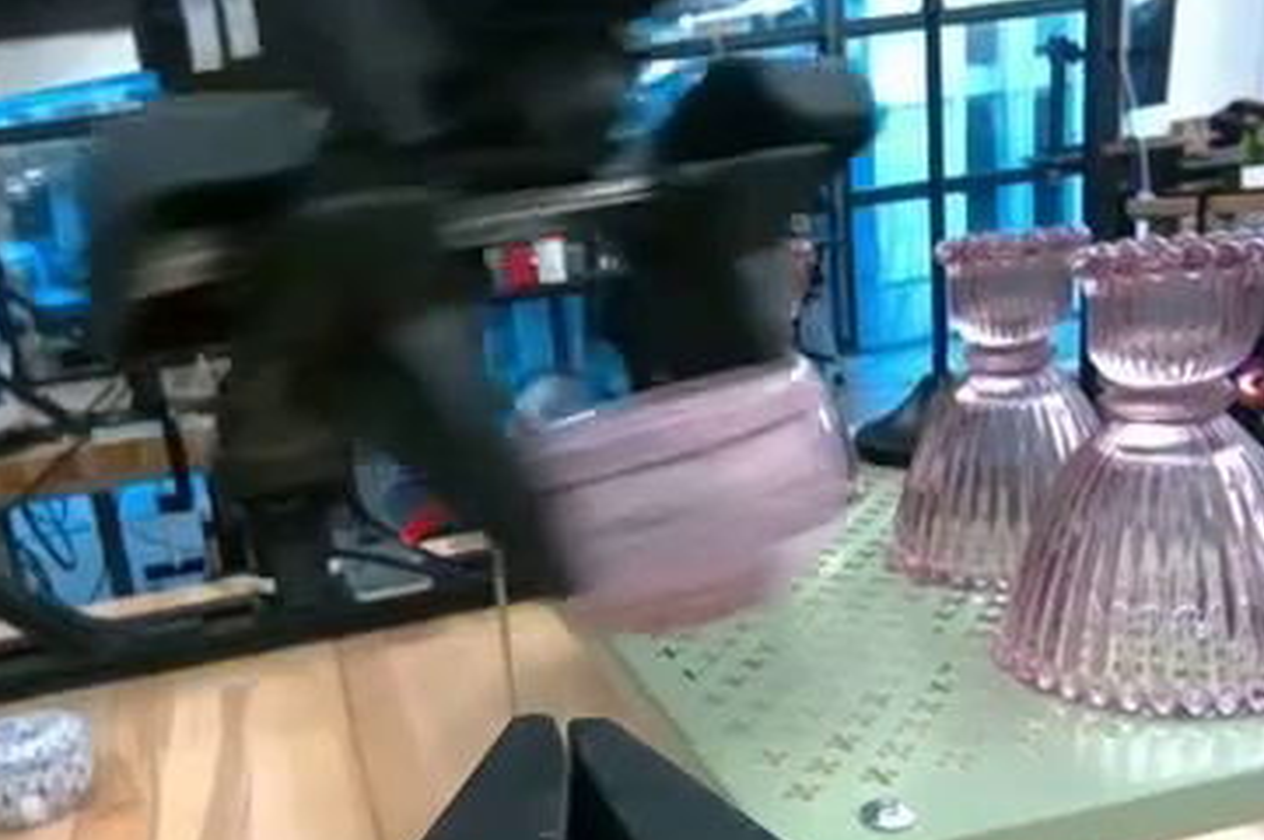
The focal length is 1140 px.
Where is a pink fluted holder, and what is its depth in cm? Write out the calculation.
Position in the image: (1171, 624)
Edges: (1113, 248), (1180, 715)
Size in pixels = √((1180 − 1113)² + (715 − 248)²) = 472 px
Real size ≈ 9.7 cm
Distance = focal length × real size / size in pixels = 1140 × 9.7 / 472 = 23.4 cm
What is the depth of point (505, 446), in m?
0.20
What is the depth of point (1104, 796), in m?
0.21
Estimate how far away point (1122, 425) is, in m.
0.24
